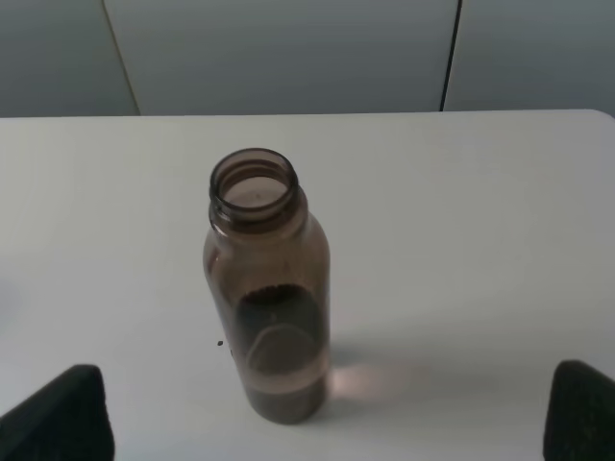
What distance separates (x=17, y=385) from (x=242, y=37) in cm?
46.8

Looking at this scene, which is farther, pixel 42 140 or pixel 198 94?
pixel 198 94

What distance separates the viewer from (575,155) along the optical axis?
55.8cm

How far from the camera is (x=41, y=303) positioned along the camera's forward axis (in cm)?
46.0

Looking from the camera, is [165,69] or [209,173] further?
[165,69]

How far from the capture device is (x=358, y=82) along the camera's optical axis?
766 millimetres

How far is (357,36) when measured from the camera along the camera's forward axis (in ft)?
2.32

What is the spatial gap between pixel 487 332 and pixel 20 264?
14.76 inches

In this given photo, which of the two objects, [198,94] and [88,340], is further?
[198,94]

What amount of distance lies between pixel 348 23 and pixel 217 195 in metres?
0.50

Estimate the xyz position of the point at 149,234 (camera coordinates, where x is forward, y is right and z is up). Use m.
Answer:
(0.500, -0.136, -0.002)

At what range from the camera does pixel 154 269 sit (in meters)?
0.48

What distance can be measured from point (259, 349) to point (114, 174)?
29.6cm

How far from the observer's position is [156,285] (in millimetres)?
469

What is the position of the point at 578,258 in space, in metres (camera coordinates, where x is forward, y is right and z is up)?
(0.487, 0.222, -0.022)

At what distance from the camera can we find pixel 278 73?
29.62 inches

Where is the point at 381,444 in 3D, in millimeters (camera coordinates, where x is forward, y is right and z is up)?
(395, 49, -142)

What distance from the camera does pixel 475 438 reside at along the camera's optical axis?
1.305 feet

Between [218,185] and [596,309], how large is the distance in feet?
1.10

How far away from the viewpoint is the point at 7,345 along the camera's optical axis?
17.26 inches

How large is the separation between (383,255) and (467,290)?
72 mm
